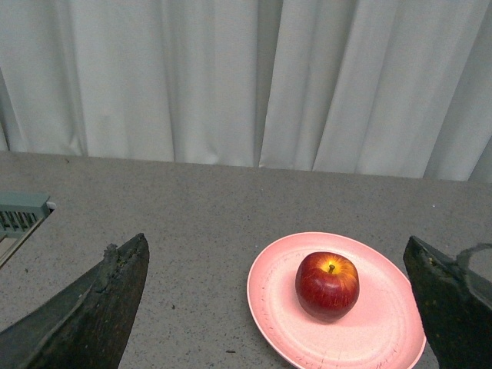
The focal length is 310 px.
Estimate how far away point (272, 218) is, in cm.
57.1
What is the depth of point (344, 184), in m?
0.689
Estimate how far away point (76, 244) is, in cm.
49.0
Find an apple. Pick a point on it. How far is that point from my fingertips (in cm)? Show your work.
Where the fingertips would meet: pixel (276, 245), depth ≈ 10.2 cm
Apple: pixel (328, 285), depth ≈ 35.5 cm
Forward = object depth − fingertip depth = 35.5 − 10.2 = 25.3 cm
Right of the fingertips ≈ 8.6 cm
Down from the fingertips ≈ 9.3 cm
Distance = √(forward² + right² + down²) = √(25.3² + 8.6² + 9.3²) = 28.3 cm
